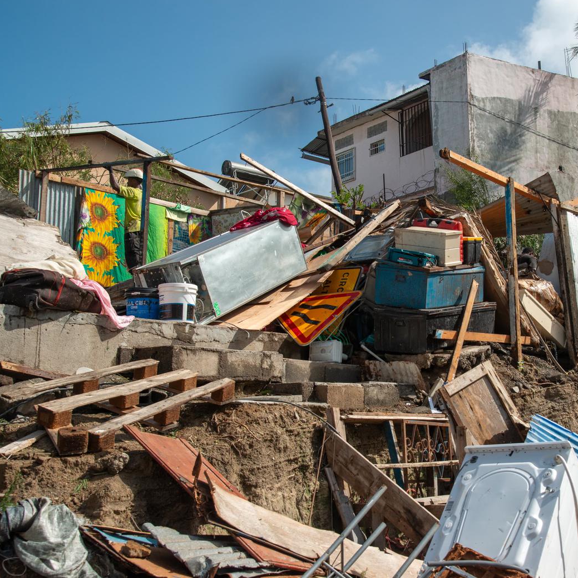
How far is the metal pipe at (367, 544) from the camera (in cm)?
409.4
